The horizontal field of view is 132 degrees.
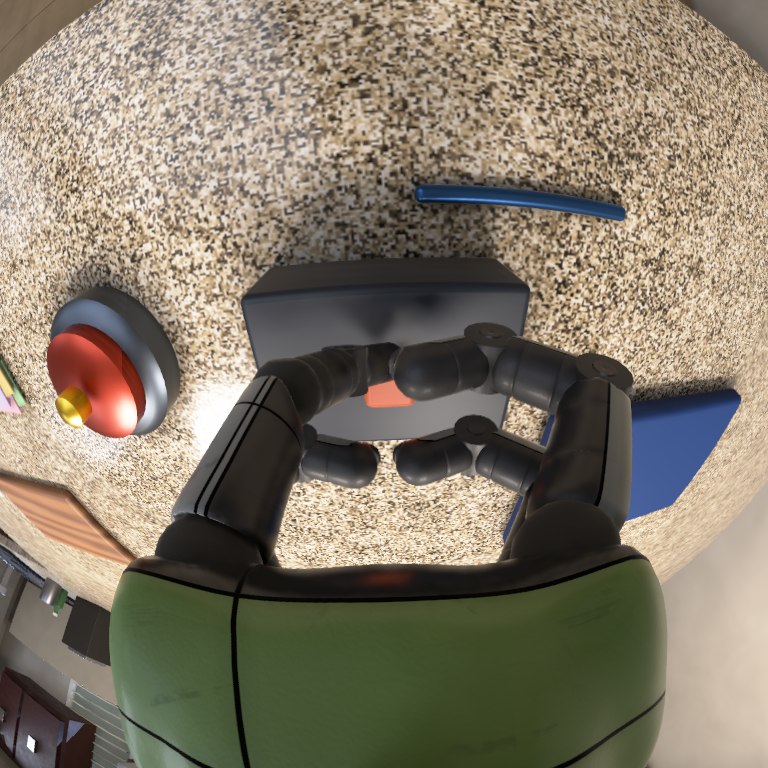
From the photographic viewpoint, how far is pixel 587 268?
0.174m

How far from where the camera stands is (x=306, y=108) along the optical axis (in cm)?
12.3

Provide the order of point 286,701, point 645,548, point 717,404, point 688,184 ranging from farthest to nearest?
point 645,548 → point 717,404 → point 688,184 → point 286,701

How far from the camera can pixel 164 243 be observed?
157 millimetres

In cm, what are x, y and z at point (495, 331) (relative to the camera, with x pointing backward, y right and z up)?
(-9.2, 3.2, 1.5)

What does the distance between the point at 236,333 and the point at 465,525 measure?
0.969ft

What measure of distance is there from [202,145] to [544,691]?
22.0cm

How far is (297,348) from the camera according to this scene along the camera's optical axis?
147 millimetres

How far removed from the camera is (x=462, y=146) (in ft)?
0.449

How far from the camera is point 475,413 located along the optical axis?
173mm

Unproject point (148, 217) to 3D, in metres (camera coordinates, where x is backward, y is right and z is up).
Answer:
(-0.146, -0.140, 0.099)

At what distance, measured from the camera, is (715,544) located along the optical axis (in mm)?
834

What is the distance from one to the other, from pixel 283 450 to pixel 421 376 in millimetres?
39

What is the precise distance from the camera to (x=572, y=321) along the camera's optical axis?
196mm

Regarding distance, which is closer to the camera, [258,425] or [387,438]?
[258,425]

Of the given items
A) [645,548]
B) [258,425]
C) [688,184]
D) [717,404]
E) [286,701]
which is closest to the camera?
[286,701]

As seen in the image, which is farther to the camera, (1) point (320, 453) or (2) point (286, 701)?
(1) point (320, 453)

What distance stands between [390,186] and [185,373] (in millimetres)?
184

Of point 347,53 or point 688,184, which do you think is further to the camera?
point 688,184

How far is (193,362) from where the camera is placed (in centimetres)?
20.6

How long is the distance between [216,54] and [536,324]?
25.0 cm

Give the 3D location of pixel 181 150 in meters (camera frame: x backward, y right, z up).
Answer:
(-0.127, -0.110, 0.127)

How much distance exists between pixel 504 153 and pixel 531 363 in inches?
5.14
